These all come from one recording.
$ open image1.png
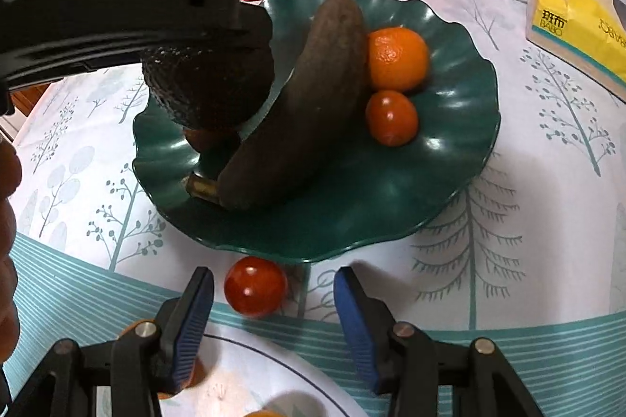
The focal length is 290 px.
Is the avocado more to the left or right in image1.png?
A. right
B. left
B

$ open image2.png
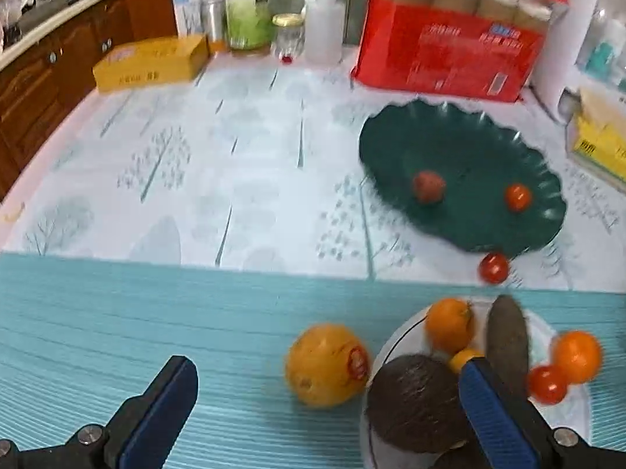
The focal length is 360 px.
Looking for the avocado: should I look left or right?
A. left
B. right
B

